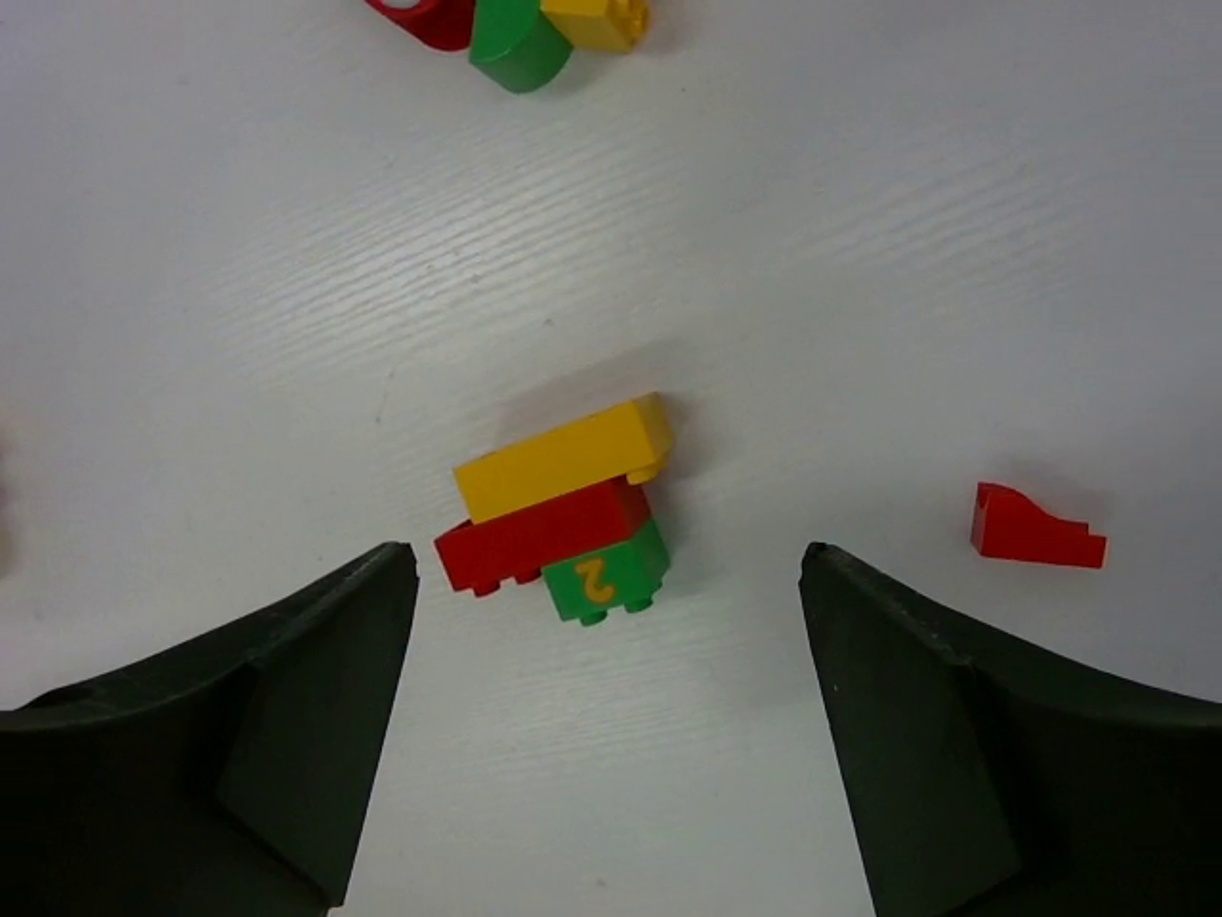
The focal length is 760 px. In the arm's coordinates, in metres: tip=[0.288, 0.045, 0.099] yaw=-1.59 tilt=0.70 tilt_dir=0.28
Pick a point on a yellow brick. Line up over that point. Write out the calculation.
Yellow brick: at (625, 438)
Where the gripper would land: (685, 460)
Gap right in the image ≈ -0.013 m
Gap up in the image ≈ 0.013 m
Image right, in the arm's axes = (cos(yaw), sin(yaw)) = (cos(-1.59), sin(-1.59)) = (-0.019, -1.000)
Image up, in the arm's axes = (-sin(yaw), cos(yaw)) = (1.000, -0.019)
Move = gap right × image right + gap up × image up = -0.013 × (-0.019, -1.000) + 0.013 × (1.000, -0.019) = (0.013, 0.013) m
New position = tip + move = (0.288, 0.045) + (0.013, 0.013) = (0.301, 0.058) m
Distance to move = √(0.013² + 0.013²) = 0.018 m
Lined up to begin with (within 0.02 m)? 0.018 < 0.02, so yes
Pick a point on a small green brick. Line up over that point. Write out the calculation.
Small green brick: at (617, 574)
Where the gripper would land: (685, 460)
Gap right in the image ≈ -0.015 m
Gap up in the image ≈ -0.029 m
Image right, in the arm's axes = (cos(yaw), sin(yaw)) = (cos(-1.59), sin(-1.59)) = (-0.019, -1.000)
Image up, in the arm's axes = (-sin(yaw), cos(yaw)) = (1.000, -0.019)
Move = gap right × image right + gap up × image up = -0.015 × (-0.019, -1.000) + (-0.029) × (1.000, -0.019) = (-0.029, 0.016) m
New position = tip + move = (0.288, 0.045) + (-0.029, 0.016) = (0.259, 0.061) m
Distance to move = √((-0.029)² + 0.016²) = 0.033 m
Lined up to begin with (within 0.02 m)? 0.033 ≥ 0.02, so no
